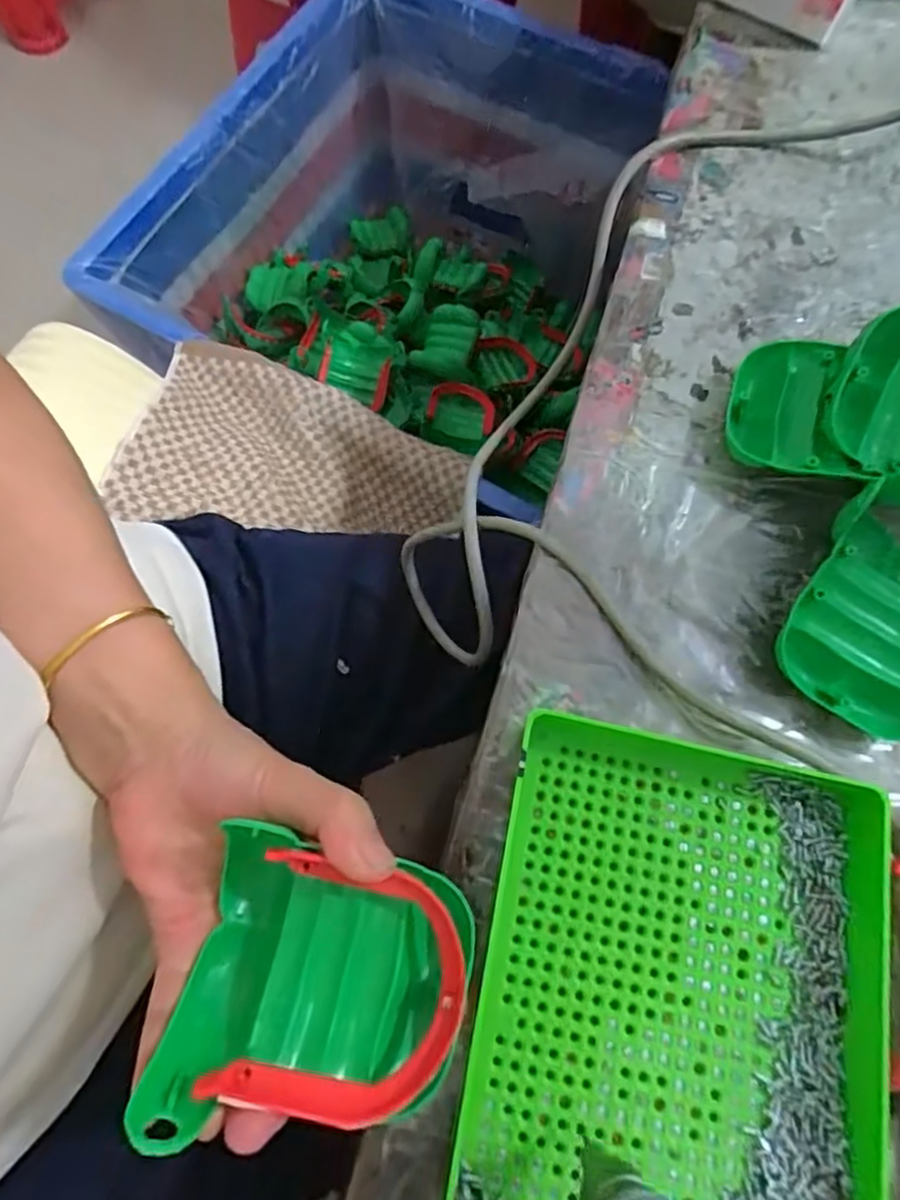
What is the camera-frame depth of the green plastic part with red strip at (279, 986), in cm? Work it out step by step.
Opposite edges: (279, 825), (164, 1156)
True size parallel to the image plane ≈ 12.4 cm
Size in the image = √((279 − 164)² + (1156 − 825)²) = 350 px
Focal length ≈ 670 px
Depth = focal length × true size ÷ size in the image = 670 × 12.4 ÷ 350 = 23.7 cm
